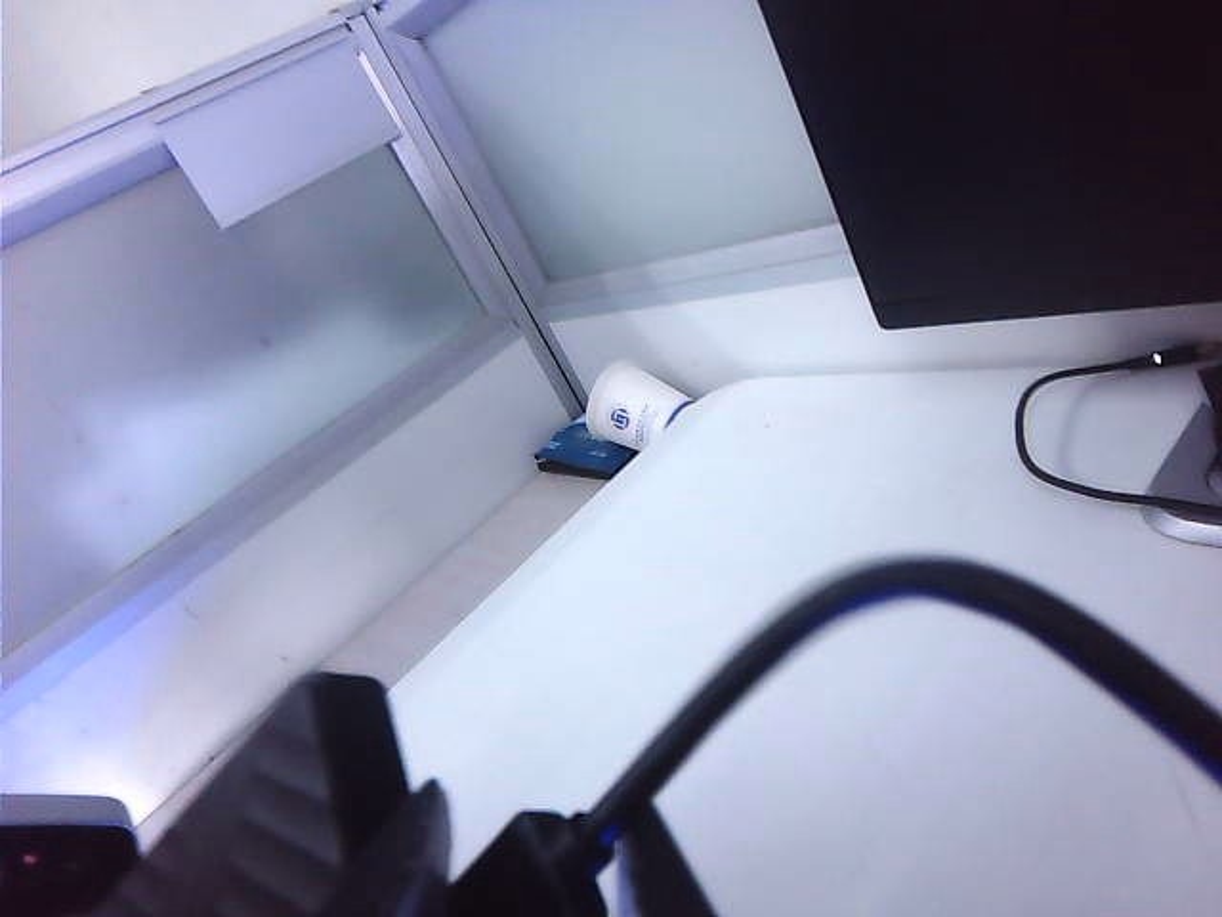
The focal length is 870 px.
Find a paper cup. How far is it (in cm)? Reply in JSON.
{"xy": [631, 409], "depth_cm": 71.5}
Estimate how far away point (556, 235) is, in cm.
76.9
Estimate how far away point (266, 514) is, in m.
0.703
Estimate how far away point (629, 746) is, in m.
0.409
